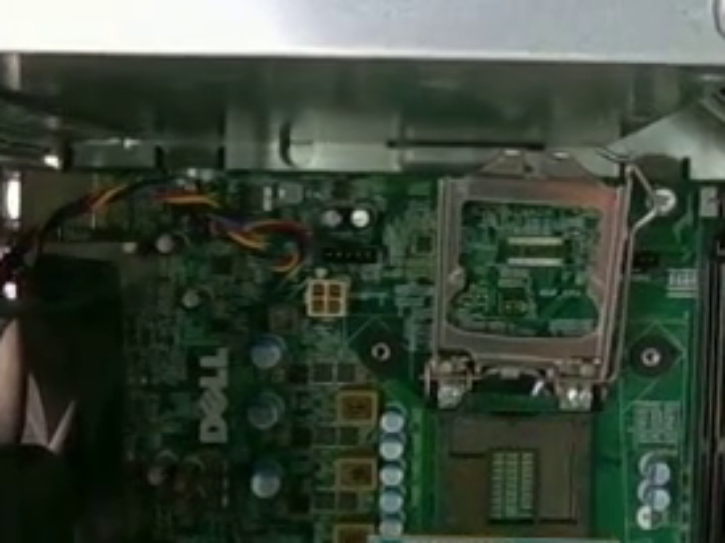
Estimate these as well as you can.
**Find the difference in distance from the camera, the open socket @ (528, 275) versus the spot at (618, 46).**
14.2 cm

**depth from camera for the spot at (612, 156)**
29.2 cm

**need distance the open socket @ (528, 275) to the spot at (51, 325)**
12.8 cm

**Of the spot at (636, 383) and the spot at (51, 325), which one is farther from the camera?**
the spot at (636, 383)

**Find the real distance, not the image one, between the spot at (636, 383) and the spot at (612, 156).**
6.4 cm

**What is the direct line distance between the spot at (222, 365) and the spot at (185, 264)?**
3.0 cm

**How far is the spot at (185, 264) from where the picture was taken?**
29.5 cm

